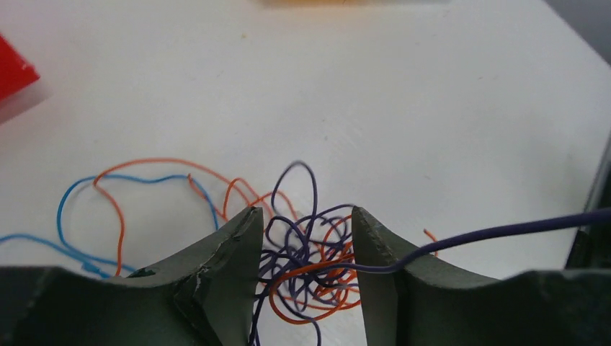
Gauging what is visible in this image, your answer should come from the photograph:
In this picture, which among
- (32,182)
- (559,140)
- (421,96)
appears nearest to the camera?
(32,182)

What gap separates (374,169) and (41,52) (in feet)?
0.866

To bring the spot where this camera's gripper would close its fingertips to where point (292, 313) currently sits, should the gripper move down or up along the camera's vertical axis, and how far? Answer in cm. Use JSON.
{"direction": "down", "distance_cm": 7.8}

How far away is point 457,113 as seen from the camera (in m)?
0.323

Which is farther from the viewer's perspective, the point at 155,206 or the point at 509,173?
the point at 509,173

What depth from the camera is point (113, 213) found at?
0.674 feet

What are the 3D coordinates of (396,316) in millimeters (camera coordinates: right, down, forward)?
(21, 32, 71)

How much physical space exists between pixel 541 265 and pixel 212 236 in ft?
1.099

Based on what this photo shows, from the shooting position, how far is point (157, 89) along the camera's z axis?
23.7 cm

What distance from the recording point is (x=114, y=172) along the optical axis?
0.213 m

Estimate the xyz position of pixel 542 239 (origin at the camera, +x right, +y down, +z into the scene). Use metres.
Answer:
(0.241, 0.064, 0.311)

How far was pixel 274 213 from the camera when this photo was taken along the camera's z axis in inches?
9.37

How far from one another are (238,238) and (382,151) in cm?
20.7

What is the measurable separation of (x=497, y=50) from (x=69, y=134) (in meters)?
0.442

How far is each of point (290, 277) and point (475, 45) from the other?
0.339 m

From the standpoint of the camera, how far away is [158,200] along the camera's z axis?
0.709 feet

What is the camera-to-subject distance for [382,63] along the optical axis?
0.312 m

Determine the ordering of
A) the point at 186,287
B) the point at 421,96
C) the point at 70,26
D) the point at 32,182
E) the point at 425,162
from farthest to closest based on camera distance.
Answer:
the point at 421,96 → the point at 425,162 → the point at 70,26 → the point at 32,182 → the point at 186,287

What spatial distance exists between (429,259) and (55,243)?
21.5 centimetres

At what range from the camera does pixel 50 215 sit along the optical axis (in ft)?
0.639

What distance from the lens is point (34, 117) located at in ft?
0.681

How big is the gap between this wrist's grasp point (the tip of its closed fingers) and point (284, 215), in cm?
9.2

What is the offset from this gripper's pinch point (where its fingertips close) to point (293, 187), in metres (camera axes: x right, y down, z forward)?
(-0.008, -0.010, 0.099)

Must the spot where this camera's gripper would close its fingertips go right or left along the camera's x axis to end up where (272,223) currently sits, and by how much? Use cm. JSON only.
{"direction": "left", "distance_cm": 2.3}

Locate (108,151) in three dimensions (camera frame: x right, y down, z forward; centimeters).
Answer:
(-13.5, -1.7, 21.5)

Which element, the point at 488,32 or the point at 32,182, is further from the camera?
the point at 488,32

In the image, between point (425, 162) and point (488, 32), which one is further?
point (488, 32)
